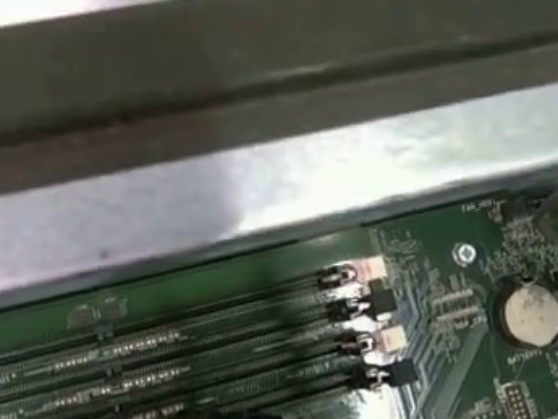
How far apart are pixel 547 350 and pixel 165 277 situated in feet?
0.419

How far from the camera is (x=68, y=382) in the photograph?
7.06 inches

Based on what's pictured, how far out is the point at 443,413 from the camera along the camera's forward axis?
208 mm

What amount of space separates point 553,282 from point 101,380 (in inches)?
5.97

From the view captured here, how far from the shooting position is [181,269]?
0.196m

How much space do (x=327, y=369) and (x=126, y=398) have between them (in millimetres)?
61

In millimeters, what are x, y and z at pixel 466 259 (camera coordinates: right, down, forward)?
(61, 16, 218)

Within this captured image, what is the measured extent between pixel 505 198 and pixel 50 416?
163 mm

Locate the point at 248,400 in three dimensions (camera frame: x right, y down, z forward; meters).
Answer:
(-0.009, 0.057, 0.192)

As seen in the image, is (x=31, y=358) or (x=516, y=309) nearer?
(x=31, y=358)

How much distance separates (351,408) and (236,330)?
43 millimetres

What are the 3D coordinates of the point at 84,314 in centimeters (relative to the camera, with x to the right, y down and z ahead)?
(-5.7, 3.1, 18.5)

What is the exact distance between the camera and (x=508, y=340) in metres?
0.215

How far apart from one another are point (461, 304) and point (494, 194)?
0.131 ft

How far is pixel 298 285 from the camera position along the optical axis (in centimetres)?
20.1

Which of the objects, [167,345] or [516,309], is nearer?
[167,345]

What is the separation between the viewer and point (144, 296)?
19.0cm

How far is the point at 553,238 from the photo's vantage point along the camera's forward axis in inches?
9.03

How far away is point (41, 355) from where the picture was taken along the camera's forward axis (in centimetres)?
17.9

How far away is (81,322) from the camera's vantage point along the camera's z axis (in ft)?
0.604
